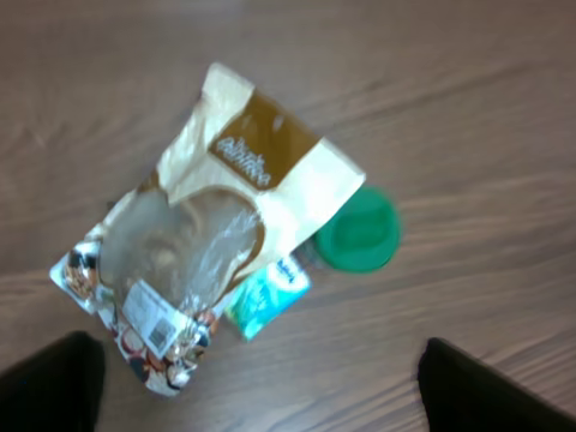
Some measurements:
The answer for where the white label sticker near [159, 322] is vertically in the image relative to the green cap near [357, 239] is down.
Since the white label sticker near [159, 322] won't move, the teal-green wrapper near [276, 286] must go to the left in the image to meet it.
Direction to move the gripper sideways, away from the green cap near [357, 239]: left.
